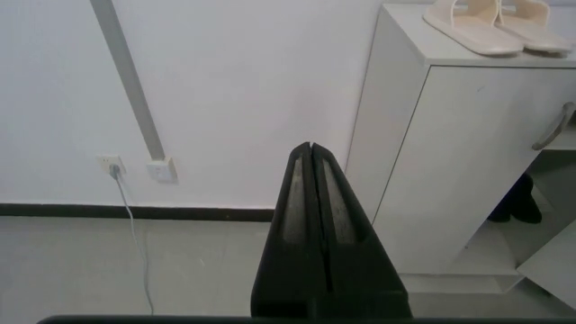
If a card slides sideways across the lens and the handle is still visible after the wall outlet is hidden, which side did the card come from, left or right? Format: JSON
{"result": "left"}
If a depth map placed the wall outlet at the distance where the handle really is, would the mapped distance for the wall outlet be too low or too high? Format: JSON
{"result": "too low"}
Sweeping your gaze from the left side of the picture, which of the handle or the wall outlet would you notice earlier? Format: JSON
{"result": "the wall outlet"}
